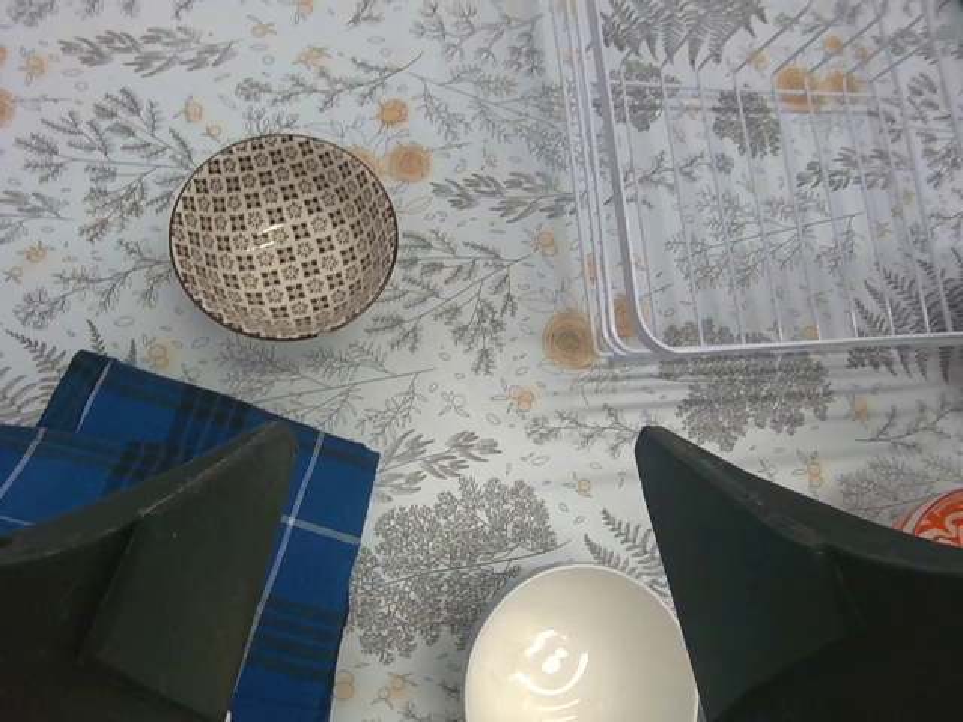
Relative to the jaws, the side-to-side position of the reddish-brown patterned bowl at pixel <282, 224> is 4.5 inches to the left.
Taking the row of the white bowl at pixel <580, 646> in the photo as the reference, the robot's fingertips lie above it.
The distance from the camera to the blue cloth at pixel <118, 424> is 12.4 inches.
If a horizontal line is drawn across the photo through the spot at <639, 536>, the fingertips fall above it.
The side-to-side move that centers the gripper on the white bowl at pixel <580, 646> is 2.6 inches to the right.
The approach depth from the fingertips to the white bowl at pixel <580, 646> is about 0.5 inches.
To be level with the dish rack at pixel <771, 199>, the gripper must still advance 11.6 inches.
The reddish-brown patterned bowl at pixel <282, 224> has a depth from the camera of 14.1 inches.
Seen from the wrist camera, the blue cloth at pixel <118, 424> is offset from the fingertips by 7.4 inches to the left.
